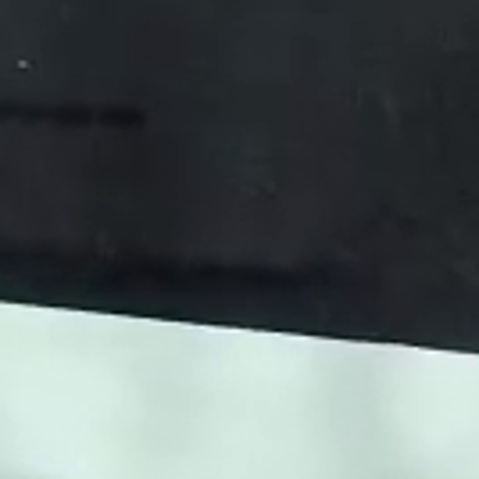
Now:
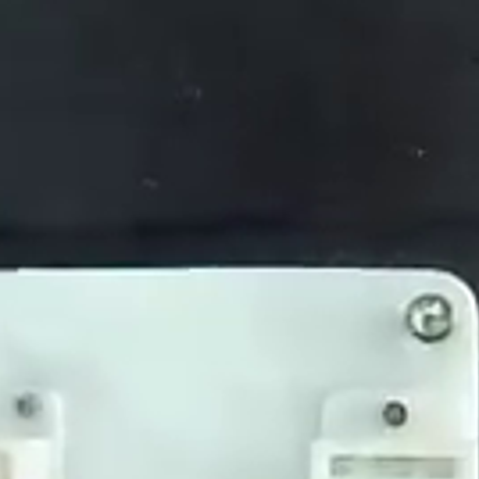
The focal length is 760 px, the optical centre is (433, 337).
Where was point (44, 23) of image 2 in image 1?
[368, 24]
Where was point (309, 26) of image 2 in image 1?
out of view
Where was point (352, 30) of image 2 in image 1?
out of view
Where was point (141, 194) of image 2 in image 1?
out of view
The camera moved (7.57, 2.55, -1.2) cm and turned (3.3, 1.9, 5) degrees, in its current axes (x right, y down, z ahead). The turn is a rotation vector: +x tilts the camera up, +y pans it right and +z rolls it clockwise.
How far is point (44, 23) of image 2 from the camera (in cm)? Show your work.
Match in image 1: (368, 24)
Lens distortion: too large to triangulate
Depth ~ 16.4 cm
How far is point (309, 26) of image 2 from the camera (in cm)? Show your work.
Match in image 1: out of view, so can't triangulate
Depth ~ 16.7 cm
